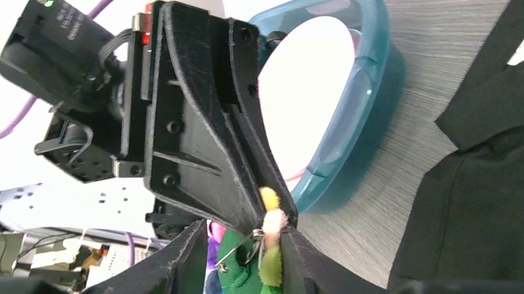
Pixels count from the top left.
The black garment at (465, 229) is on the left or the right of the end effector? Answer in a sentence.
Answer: The lateral correction needed for the black garment is to the right.
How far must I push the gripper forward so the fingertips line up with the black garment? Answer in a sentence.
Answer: Projected onto the approach axis, the distance from the fingertips to the black garment comes to 5.2 cm.
